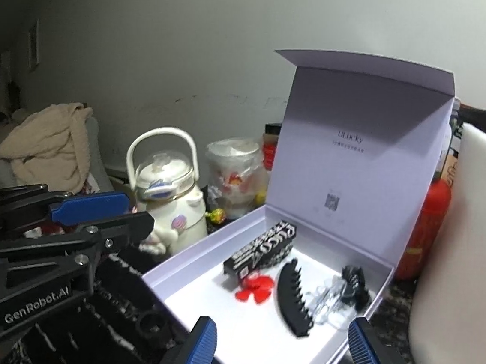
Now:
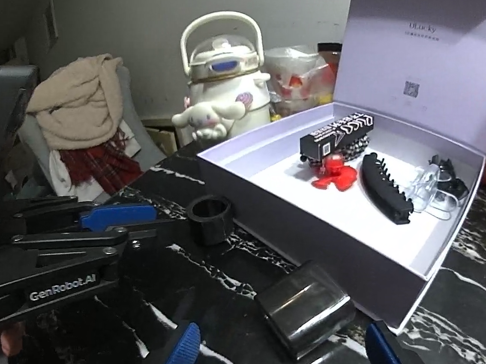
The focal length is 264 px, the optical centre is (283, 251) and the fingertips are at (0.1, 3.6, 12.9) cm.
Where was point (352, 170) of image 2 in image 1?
[271, 282]
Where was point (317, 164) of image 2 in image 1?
[239, 279]
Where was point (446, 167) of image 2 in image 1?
[357, 275]
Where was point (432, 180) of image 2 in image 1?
[335, 297]
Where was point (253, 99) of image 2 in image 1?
[187, 221]
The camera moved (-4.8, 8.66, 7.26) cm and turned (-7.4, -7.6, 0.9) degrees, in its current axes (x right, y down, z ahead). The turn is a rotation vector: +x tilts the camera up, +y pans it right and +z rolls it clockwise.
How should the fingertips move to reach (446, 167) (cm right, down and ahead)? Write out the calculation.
Match in image 1: (357, 275)
Lens distortion: too large to triangulate
Depth ~ 25.4 cm
Right of the camera ~ 19.0 cm
Down from the camera ~ -9.9 cm
From the fingertips = (right, down, depth) - fingertips = (19.0, -9.9, 25.4) - (0.1, 3.6, 12.9) = (18.9, -13.5, 12.5) cm
Would the fingertips close on that exact spot? no
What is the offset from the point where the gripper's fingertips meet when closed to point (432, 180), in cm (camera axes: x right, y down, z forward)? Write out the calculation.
Match in image 1: (335, 297)
Lens distortion: too large to triangulate
Depth ~ 23.0 cm
Right of the camera ~ 15.0 cm
Down from the camera ~ -7.2 cm
From the fingertips = (right, down, depth) - fingertips = (15.0, -7.2, 23.0) - (0.1, 3.6, 12.9) = (14.9, -10.8, 10.1) cm
Would the fingertips close on that exact spot? no
